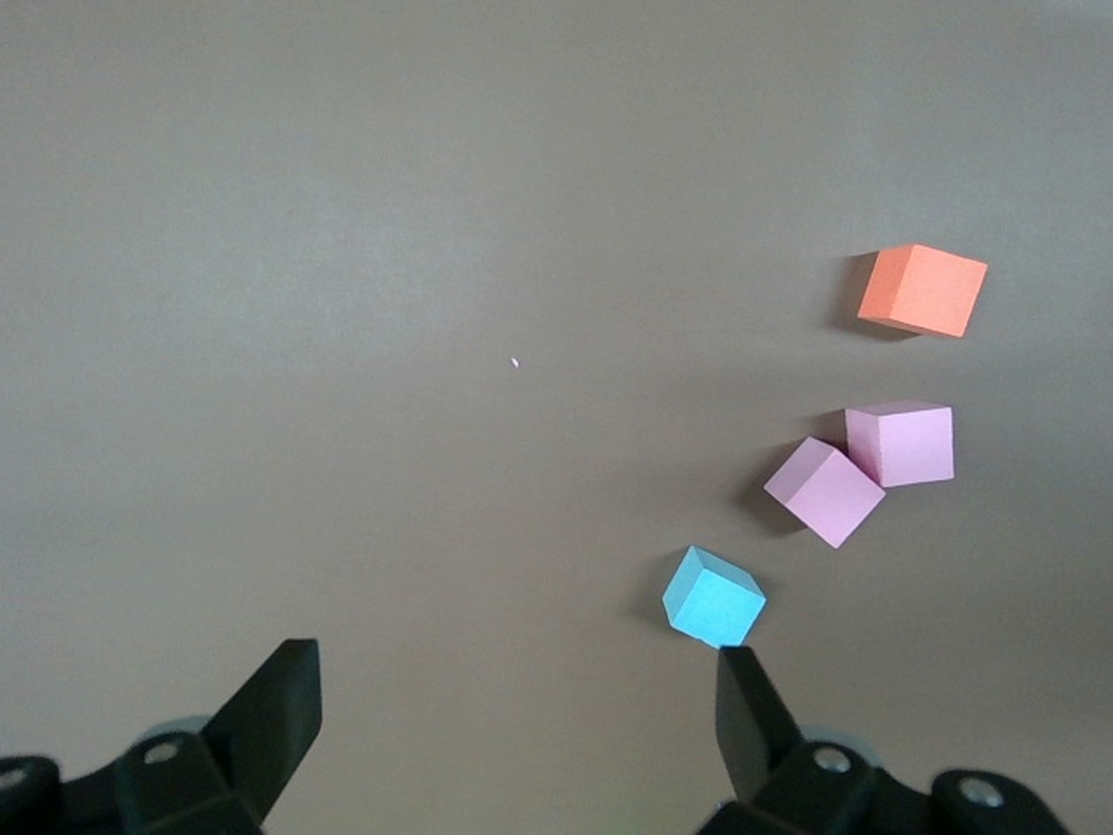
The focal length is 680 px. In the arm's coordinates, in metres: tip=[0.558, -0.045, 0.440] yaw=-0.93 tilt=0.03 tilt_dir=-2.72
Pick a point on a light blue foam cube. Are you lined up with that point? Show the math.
Light blue foam cube: at (713, 599)
Where the gripper would land: (554, 434)
Gap right in the picture: about 0.132 m
Gap up in the picture: about -0.136 m
Picture right, in the arm's axes = (cos(yaw), sin(yaw)) = (cos(-0.93), sin(-0.93)) = (0.598, -0.802)
Picture up, in the arm's axes = (-sin(yaw), cos(yaw)) = (0.802, 0.598)
Move = gap right * picture right + gap up * picture up = 0.132 * (0.598, -0.802) + (-0.136) * (0.802, 0.598) = (-0.030, -0.187) m
Target = tip + move = (0.558, -0.045) + (-0.030, -0.187) = (0.528, -0.232) m
Length of the move = sqrt((-0.030)^2 + (-0.187)^2) = 0.189 m
Lined up (within 0.02 m)? 0.189 >= 0.02, so no
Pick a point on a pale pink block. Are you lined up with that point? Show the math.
Pale pink block: at (821, 486)
Where the gripper would land: (554, 434)
Gap right in the picture: about 0.220 m
Gap up in the picture: about -0.040 m
Picture right, in the arm's axes = (cos(yaw), sin(yaw)) = (cos(-0.93), sin(-0.93)) = (0.598, -0.802)
Picture up, in the arm's axes = (-sin(yaw), cos(yaw)) = (0.802, 0.598)
Move = gap right * picture right + gap up * picture up = 0.220 * (0.598, -0.802) + (-0.040) * (0.802, 0.598) = (0.099, -0.200) m
Target = tip + move = (0.558, -0.045) + (0.099, -0.200) = (0.657, -0.245) m
Length of the move = sqrt(0.099^2 + (-0.200)^2) = 0.223 m
Lined up (within 0.02 m)? 0.223 >= 0.02, so no
